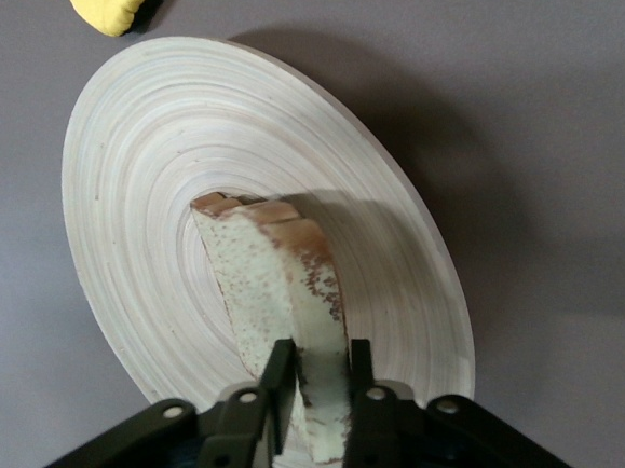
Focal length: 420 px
Q: What forward advance puts the fingertips level with the round pale grooved plate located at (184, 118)? (Unit: centimeters) Roughly is fine.
A: That'd be 8 centimetres.
Q: Based on the wrist camera image, which vertical direction must the end effector shift to point directly at the round pale grooved plate?
A: Needs to go up.
Q: What's the lateral misalignment of the round pale grooved plate relative to the jaws? (Unit: centimeters) Roughly is fine.
A: Best guess: 8 centimetres to the left.
